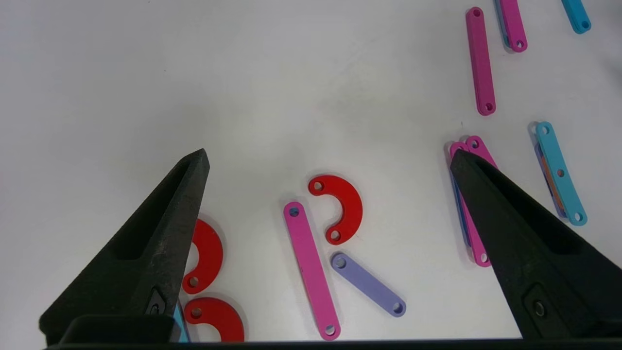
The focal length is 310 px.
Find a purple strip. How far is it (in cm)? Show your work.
Location: (367, 283)
Edges: (332, 255), (404, 313)
Apparent span = √((404 - 332)² + (313 - 255)²) = 92 px
Actual span ≈ 9.1 cm
Distance = focal length × actual span / apparent span = 310 × 9.1 / 92 = 30.7 cm
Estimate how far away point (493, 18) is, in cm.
37.0
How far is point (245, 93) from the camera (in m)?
0.314
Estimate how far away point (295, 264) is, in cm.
29.7
